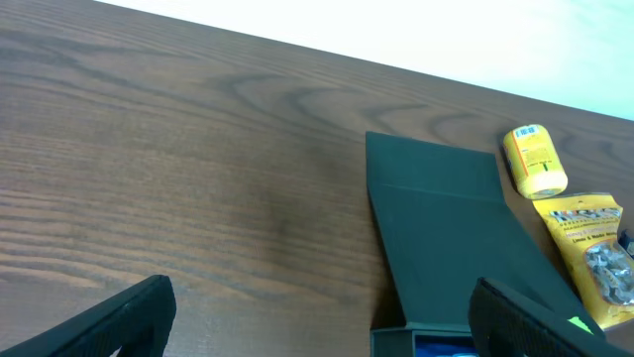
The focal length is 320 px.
> Can you tell how far the spot at x=501, y=272 is from the camera (cm)?
33.6 cm.
> Can you tell how far the spot at x=546, y=40 is from the camera (cm)?
47.5 cm.
> Can you tell how far the spot at x=286, y=40 is from the camera (cm)?
47.0 cm.
> Can you tell how far the spot at x=431, y=147 is from the camera (cm)?
45.0 cm.
